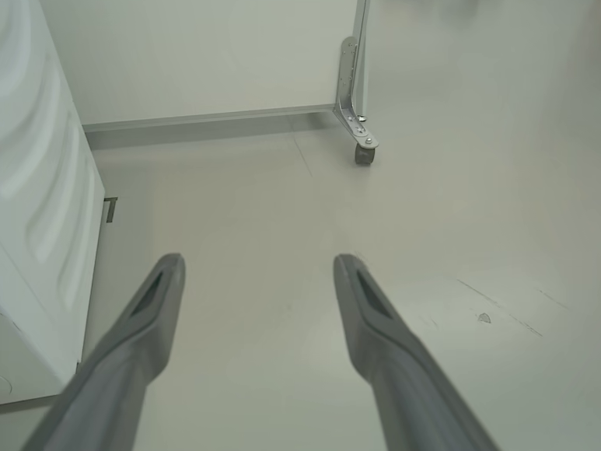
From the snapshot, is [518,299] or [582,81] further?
[582,81]

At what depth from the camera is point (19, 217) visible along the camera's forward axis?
38.0 centimetres

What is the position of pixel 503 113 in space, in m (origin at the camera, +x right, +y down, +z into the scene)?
(0.580, -0.324, 1.229)

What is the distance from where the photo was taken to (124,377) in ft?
0.219

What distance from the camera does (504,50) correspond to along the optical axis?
1720 mm

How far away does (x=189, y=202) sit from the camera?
82.7cm

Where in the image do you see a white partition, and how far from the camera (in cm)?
[214, 29], 83.2 cm

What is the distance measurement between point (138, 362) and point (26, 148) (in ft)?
1.608

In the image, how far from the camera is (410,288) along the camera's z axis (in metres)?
0.680

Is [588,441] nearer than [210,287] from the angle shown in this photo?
Yes

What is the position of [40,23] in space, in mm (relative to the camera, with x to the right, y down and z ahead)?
(-400, -314, 551)

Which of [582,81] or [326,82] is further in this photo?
[582,81]

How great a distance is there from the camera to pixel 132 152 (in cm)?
98.3

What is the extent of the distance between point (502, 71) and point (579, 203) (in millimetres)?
802

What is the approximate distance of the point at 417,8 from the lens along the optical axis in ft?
7.580

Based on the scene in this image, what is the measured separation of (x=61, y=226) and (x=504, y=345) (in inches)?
26.71

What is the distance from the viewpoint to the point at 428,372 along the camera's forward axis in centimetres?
7.9

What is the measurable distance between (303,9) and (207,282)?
627 mm
